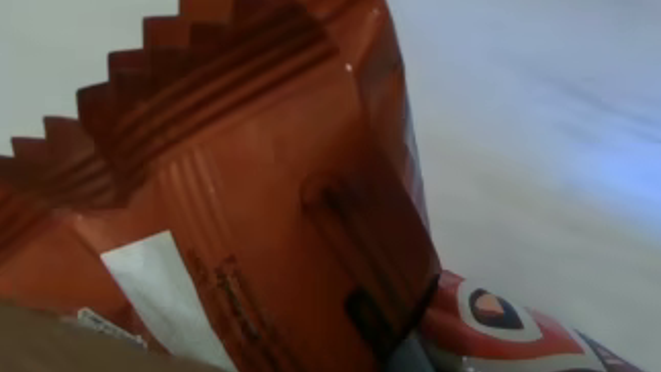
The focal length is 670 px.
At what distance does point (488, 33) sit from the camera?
0.159 metres

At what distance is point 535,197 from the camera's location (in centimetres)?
17.6

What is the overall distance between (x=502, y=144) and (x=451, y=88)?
0.064 feet

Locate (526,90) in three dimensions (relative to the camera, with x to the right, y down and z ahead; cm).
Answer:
(4.9, -2.4, 16.3)

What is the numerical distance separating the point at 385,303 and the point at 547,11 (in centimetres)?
9.9

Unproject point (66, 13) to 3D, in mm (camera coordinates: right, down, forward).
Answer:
(-86, -56, 211)

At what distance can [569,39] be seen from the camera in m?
0.152

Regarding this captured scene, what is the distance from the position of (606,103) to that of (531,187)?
3.0 cm

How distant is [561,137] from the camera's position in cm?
16.5

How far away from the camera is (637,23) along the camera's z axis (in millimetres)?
144

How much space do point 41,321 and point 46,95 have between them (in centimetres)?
8.2

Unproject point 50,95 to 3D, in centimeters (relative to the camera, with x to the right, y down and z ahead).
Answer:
(-9.9, -3.2, 23.3)

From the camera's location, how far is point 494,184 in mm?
179

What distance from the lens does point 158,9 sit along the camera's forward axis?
196 mm

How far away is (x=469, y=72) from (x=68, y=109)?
0.143 meters

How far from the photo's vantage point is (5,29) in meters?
0.226

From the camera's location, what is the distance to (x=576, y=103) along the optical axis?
0.159 metres
